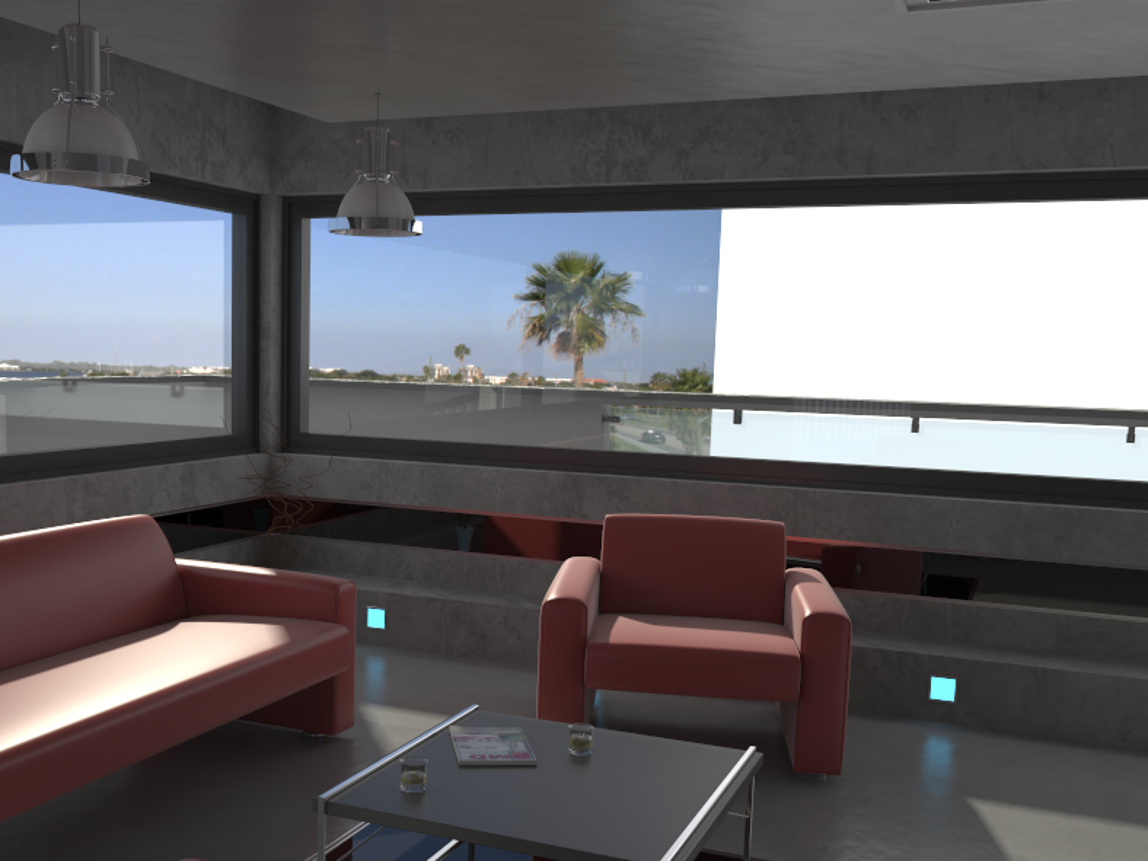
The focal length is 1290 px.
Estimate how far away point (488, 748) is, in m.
3.897
